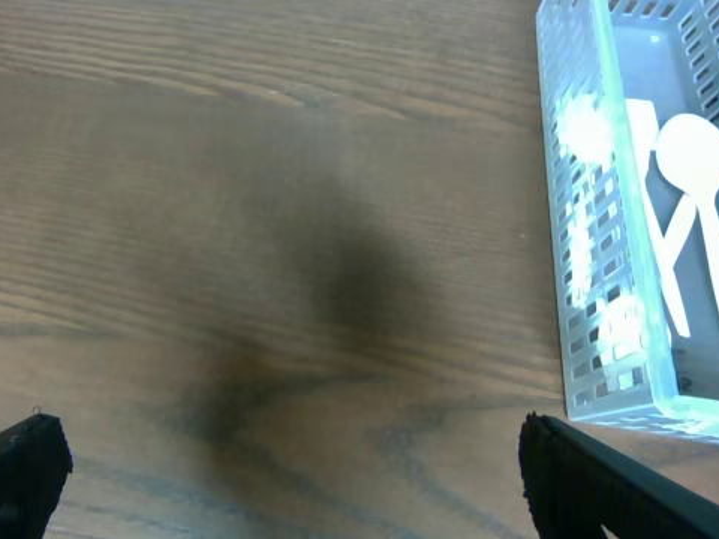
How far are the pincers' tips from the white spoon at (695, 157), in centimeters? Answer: 35.0 centimetres.
